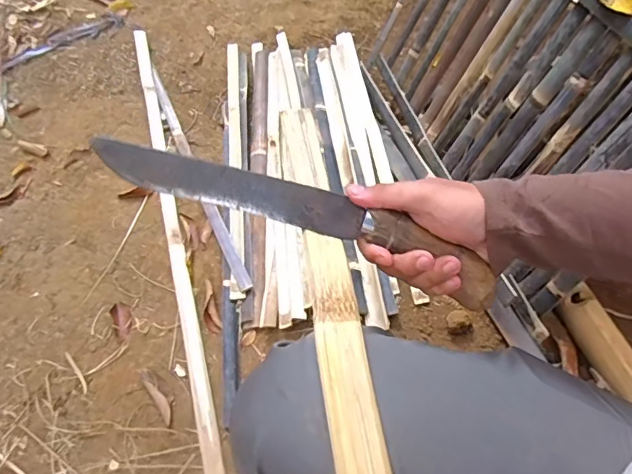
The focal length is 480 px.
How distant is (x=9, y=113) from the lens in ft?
4.245

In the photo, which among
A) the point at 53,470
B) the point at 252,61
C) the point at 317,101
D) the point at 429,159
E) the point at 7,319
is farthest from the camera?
the point at 252,61

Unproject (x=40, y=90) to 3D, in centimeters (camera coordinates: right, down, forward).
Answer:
(-78.0, -41.4, 135.4)

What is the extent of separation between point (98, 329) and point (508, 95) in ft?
3.031

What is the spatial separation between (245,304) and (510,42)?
2.428ft

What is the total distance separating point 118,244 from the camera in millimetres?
1034

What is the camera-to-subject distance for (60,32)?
149.1 centimetres

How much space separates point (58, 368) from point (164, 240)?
1.049 ft

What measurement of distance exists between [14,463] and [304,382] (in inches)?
28.57

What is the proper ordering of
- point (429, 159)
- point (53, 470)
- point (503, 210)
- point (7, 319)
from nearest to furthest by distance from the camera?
point (503, 210) < point (53, 470) < point (7, 319) < point (429, 159)

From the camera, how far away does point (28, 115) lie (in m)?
1.296

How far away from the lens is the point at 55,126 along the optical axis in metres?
1.267

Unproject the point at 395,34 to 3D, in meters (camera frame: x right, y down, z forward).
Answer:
(0.260, -0.667, 1.573)

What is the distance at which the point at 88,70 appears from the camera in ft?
4.582

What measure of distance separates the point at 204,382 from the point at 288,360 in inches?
22.31

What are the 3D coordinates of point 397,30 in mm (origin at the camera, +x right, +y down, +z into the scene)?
(271, -687, 1592)

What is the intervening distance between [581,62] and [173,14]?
1268 mm

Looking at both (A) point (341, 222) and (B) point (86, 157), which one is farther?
(B) point (86, 157)

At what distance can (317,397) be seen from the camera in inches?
13.22

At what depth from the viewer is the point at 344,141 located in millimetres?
1188

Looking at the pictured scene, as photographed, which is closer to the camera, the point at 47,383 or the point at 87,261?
the point at 47,383

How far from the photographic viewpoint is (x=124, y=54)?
1.435 metres
